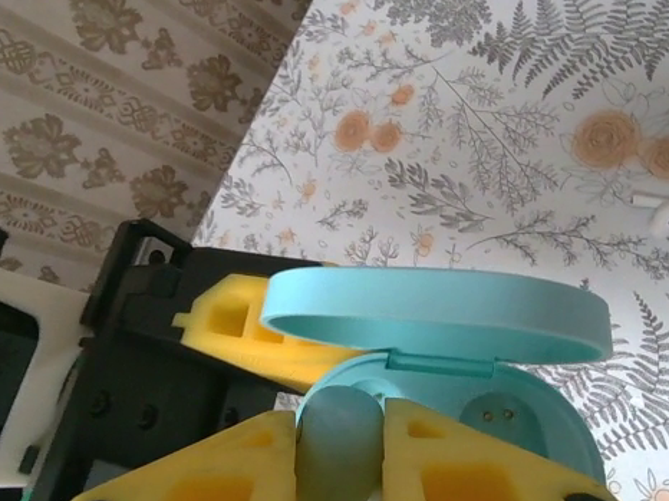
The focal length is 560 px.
Could you estimate how far pixel (425, 19) is from the camera? Use mm.

481

Checking: how far is pixel (553, 434) from my camera right now? Use mm.

101

What's the range from the camera to pixel (363, 91)? Use mm.

506

Estimate the camera's range to pixel (264, 282). Use mm.

135

How far is pixel (264, 282) from pixel (43, 204)? Use mm.

522

How far does pixel (200, 376) lie from the point of view of this shot? Use mm.

166

